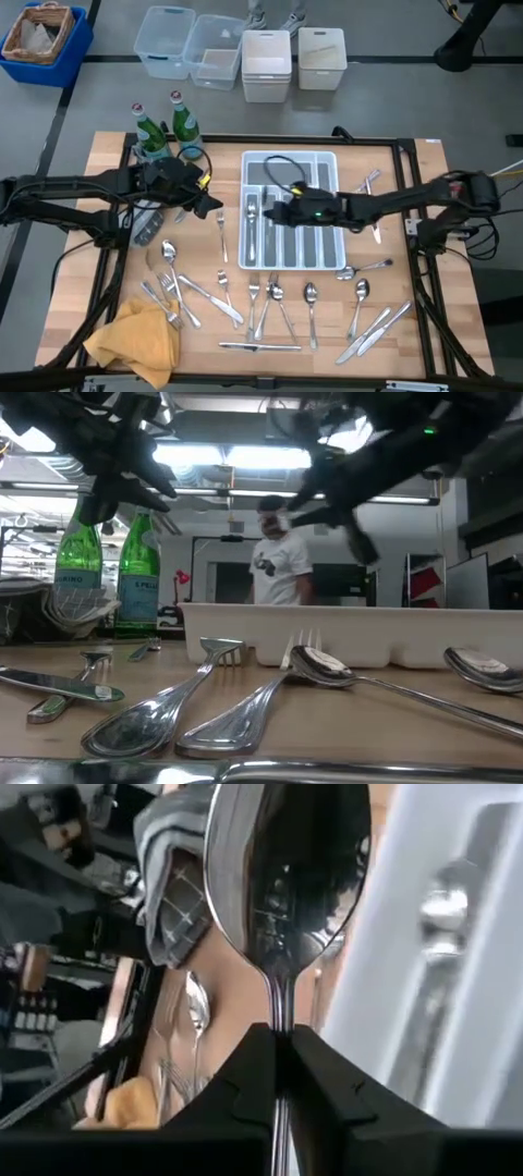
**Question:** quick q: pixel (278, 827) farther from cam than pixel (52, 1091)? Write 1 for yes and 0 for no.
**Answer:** 0

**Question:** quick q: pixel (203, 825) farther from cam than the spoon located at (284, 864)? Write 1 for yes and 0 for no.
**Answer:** 1

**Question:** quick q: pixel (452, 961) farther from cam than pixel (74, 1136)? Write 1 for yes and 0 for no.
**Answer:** 1

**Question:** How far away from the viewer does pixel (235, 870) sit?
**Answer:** 97 mm or so.

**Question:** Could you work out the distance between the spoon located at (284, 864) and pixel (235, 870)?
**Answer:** Approximately 12 mm.

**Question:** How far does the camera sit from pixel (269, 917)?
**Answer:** The camera is 99 mm from pixel (269, 917).

